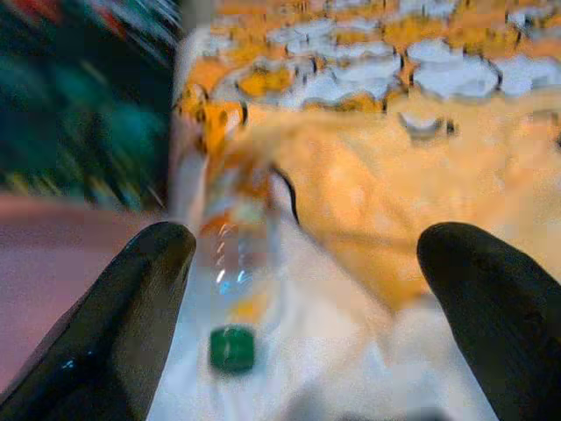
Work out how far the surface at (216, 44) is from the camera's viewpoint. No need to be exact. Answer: 84 cm.
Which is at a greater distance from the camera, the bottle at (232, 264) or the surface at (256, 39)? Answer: The surface at (256, 39), I'd say.
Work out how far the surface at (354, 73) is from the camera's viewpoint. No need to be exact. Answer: Maybe 55 cm.
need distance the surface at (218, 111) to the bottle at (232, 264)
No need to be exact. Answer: About 25 cm apart.
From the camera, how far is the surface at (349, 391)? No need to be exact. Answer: 16 cm.
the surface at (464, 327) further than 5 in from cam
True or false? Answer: false
